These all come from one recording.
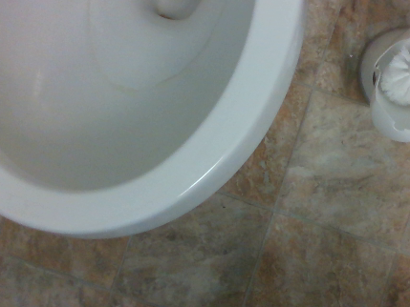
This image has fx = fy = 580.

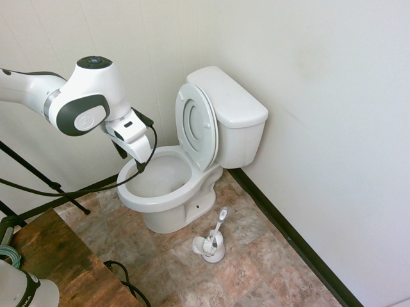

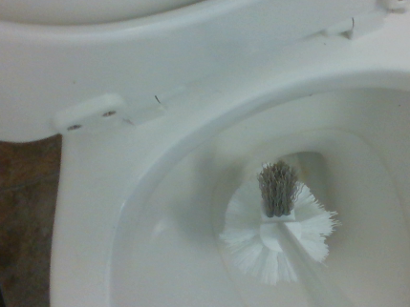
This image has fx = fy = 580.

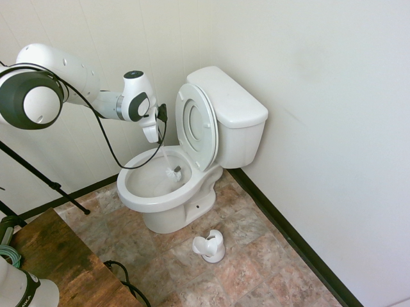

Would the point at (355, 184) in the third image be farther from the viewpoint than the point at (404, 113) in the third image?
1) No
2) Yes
2)
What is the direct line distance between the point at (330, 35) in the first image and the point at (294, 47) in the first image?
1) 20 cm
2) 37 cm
2)
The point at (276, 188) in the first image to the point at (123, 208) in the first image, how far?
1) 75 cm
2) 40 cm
2)
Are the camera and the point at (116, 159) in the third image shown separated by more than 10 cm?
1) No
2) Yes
2)
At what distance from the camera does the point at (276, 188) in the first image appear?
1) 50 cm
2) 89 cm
2)
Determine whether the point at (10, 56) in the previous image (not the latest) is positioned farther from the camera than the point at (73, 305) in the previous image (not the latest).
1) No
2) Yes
1)
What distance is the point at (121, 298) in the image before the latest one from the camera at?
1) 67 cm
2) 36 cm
2)
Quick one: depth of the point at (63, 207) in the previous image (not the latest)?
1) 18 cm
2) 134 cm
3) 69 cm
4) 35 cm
4)
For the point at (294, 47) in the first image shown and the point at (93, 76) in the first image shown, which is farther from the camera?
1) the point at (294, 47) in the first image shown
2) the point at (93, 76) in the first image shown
2)
